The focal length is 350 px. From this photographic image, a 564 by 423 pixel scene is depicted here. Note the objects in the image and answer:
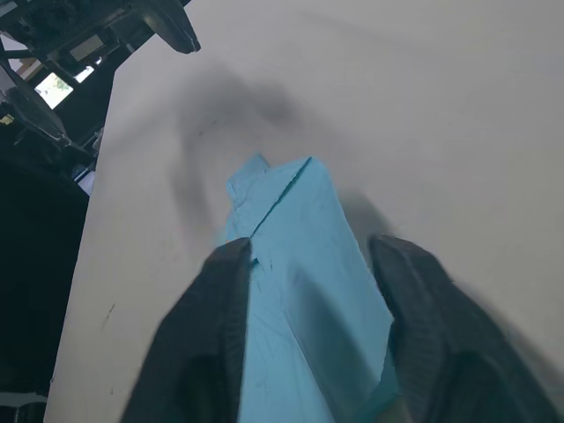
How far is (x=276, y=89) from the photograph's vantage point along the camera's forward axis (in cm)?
23.7

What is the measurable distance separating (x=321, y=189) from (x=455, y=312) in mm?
65

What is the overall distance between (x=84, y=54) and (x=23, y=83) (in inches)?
1.38

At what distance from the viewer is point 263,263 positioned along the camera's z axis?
0.13 metres

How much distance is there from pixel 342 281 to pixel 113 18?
0.18m

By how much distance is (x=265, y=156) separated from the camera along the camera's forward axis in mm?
199

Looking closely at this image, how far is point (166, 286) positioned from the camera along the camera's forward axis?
179mm

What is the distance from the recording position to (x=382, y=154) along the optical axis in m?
0.15

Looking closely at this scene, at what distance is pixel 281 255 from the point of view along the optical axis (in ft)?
0.40

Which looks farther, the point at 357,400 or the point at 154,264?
the point at 154,264

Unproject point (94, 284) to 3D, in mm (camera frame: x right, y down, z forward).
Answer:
(-120, 48, 219)

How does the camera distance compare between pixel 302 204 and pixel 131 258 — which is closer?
pixel 302 204

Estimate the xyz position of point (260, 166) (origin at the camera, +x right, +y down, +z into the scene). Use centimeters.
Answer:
(-1.2, -2.3, 18.3)

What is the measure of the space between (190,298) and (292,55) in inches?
9.10

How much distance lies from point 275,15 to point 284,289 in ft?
0.96

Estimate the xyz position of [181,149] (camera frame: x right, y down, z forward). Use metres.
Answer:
(-0.077, -0.046, 0.260)

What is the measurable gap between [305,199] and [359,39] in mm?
152

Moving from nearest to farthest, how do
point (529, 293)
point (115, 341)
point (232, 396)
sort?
point (232, 396) → point (529, 293) → point (115, 341)

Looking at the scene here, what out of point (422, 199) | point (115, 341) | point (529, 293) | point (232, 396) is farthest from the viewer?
point (115, 341)

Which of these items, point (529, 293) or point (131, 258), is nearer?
point (529, 293)

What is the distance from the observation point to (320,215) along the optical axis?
0.376ft

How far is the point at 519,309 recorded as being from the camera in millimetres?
95

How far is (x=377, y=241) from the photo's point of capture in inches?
3.52
